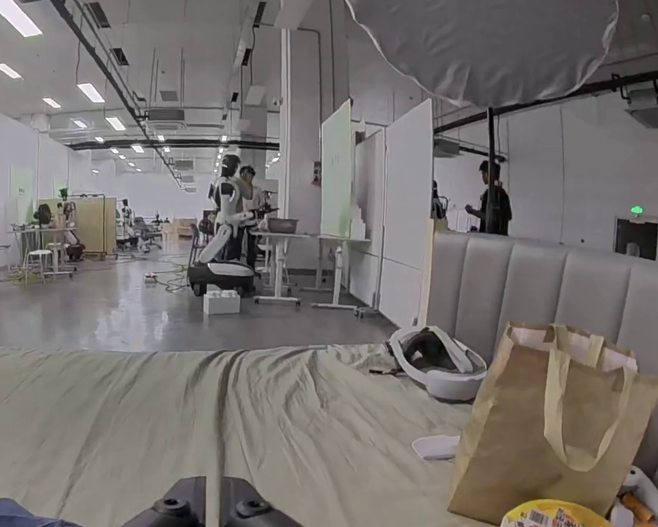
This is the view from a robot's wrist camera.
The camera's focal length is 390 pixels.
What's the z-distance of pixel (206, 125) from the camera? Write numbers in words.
Twenty-four feet.
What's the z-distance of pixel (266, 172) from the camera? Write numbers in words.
Twenty-four feet.
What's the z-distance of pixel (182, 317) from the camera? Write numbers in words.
Eleven feet.
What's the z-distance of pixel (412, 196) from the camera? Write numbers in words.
Ten feet.
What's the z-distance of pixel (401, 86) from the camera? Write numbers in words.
Twenty-three feet.
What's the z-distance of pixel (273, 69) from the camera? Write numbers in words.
Twenty-two feet.
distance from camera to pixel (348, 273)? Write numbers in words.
Fifteen feet.
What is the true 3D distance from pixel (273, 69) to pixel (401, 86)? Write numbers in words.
Eight feet.
